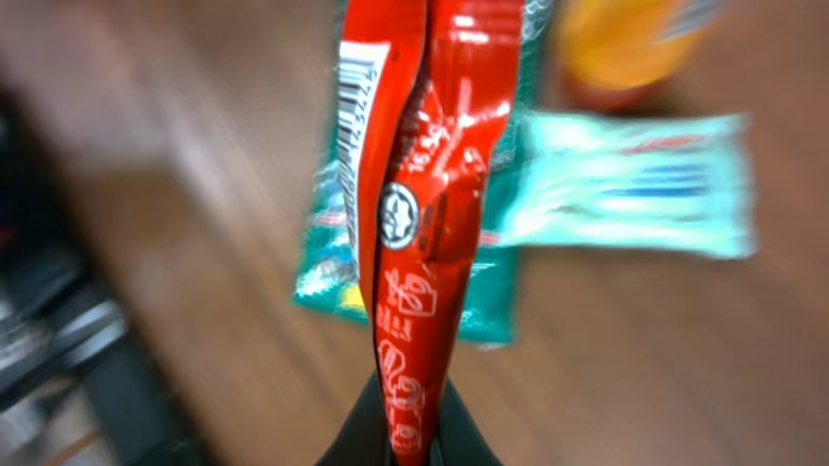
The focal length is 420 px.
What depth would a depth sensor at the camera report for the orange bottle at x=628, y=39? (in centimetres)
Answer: 18.4
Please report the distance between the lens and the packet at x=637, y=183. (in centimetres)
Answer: 22.9
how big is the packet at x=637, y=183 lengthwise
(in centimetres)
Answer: 13.2
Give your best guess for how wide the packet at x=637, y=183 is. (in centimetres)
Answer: 7.1
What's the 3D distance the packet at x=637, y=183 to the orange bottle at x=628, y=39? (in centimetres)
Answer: 7.9
